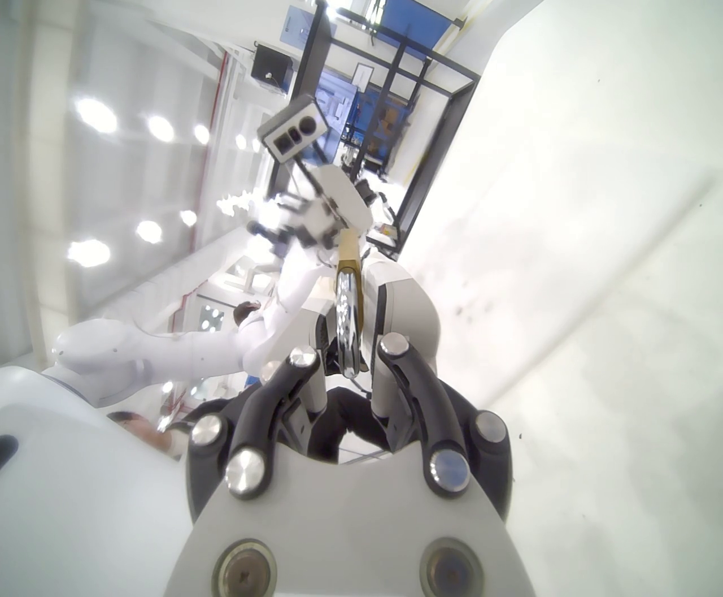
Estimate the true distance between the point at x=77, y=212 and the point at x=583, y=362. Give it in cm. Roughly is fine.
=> 429 centimetres.
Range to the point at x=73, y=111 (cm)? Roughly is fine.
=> 241 centimetres.
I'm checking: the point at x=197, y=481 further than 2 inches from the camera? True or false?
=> True.
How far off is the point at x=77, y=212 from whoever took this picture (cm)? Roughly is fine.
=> 283 centimetres.
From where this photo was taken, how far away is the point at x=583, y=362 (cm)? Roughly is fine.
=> 17 centimetres.
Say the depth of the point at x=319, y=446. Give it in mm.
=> 1049 millimetres.
